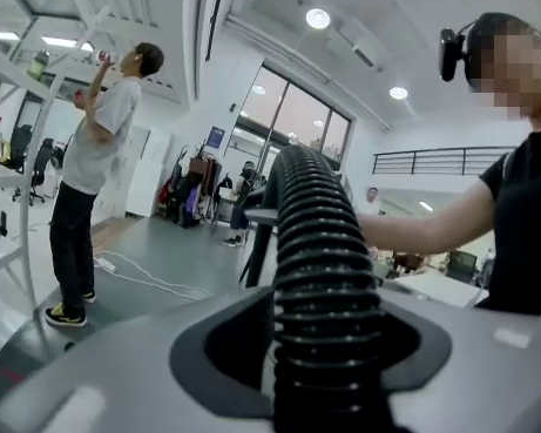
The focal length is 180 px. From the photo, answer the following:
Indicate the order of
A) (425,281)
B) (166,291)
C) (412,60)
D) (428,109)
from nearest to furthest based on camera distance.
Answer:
(425,281)
(166,291)
(412,60)
(428,109)

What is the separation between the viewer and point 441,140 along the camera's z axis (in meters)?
3.087

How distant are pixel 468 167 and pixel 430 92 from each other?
2.417 m

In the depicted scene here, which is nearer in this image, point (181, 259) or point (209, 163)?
point (181, 259)

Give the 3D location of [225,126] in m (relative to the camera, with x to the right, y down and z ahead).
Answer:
(-1.096, -2.055, 3.822)

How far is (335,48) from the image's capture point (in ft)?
10.523

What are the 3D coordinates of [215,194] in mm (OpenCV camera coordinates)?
(-1190, -463, 3798)

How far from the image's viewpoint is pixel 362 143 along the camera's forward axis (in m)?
5.024

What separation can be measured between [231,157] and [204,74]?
6.903 feet

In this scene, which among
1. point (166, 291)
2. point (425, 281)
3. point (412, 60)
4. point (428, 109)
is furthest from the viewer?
point (428, 109)

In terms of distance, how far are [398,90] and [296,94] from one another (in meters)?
2.963

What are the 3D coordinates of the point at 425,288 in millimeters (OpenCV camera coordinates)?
(799, 414, 693)

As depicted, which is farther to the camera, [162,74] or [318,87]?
[318,87]

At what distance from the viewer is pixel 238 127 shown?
13.553 ft

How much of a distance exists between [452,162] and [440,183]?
65.7cm

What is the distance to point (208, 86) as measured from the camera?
136.47 inches

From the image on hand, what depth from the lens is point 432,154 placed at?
334.6cm

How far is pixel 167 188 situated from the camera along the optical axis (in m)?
3.378

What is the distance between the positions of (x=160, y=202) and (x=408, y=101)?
7.095 meters

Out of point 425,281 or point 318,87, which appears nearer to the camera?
point 425,281

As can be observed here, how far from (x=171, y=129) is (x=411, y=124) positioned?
6.701 metres

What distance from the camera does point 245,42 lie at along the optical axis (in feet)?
11.231

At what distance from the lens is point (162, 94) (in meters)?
3.169
